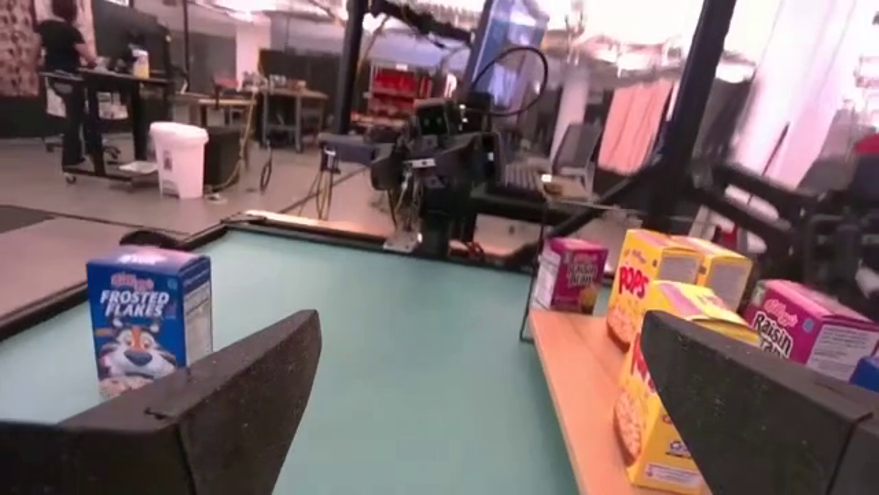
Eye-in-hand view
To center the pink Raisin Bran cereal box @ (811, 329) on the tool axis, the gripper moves 23.8cm right and 9.5cm down.
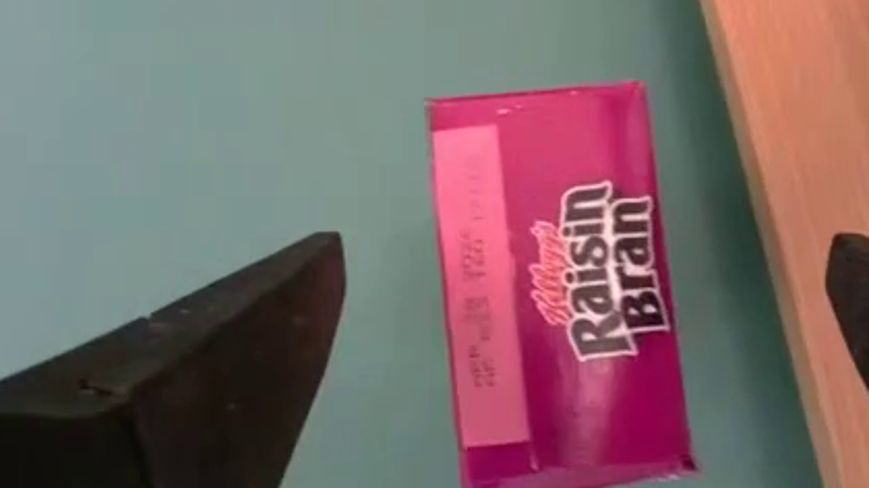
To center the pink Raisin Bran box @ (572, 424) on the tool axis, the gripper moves 0.3cm left and 2.3cm down.
